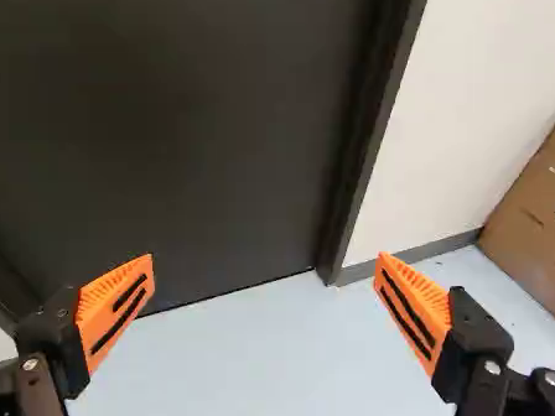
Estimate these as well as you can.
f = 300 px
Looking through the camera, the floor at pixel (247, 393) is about 84.4 centimetres away.
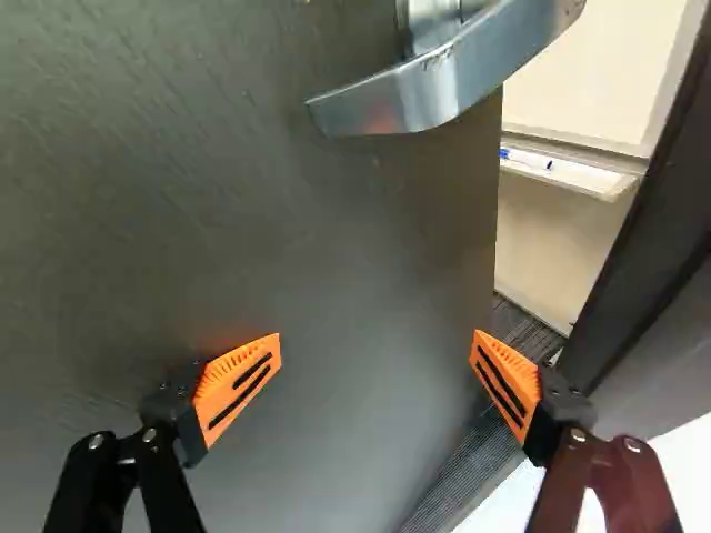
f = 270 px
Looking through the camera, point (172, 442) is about 10.1 centimetres away.
